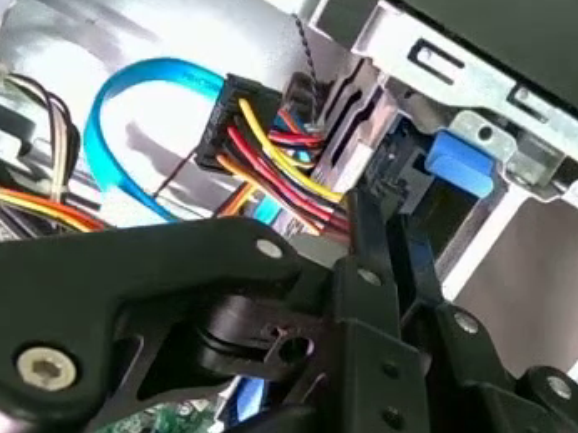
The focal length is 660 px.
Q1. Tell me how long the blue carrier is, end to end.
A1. 1.7 cm

